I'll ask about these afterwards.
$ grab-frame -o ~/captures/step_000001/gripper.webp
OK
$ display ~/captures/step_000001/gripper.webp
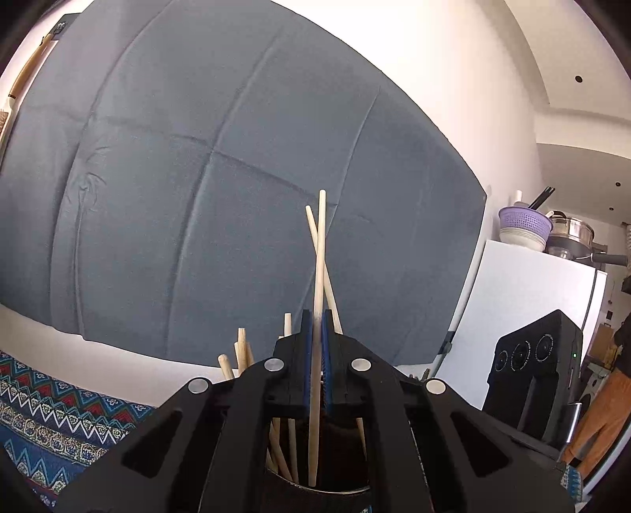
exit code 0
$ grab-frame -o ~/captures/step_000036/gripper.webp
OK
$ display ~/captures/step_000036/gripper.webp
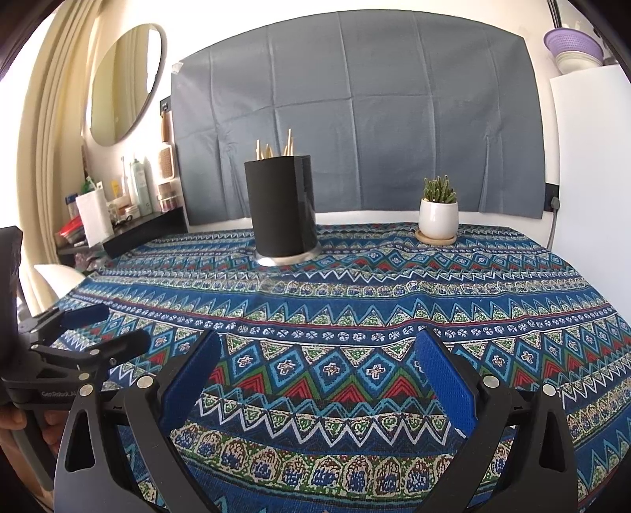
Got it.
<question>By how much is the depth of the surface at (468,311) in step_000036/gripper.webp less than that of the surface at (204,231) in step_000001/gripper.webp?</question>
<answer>73 mm</answer>
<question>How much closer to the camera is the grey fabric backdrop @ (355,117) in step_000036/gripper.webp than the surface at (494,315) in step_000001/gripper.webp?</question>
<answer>109 mm</answer>
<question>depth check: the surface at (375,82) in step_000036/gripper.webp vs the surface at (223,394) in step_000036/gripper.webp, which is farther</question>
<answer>The surface at (375,82) in step_000036/gripper.webp</answer>
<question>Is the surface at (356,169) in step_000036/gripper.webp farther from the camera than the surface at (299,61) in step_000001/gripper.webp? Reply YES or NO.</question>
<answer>YES</answer>
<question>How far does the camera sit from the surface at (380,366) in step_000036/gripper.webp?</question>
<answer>175 mm</answer>
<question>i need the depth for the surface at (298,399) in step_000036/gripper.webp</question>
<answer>153 mm</answer>
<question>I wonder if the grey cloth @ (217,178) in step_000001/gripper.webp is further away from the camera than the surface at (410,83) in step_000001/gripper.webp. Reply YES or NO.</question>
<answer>NO</answer>
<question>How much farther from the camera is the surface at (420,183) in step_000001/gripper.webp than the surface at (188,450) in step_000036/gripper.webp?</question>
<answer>374 mm</answer>
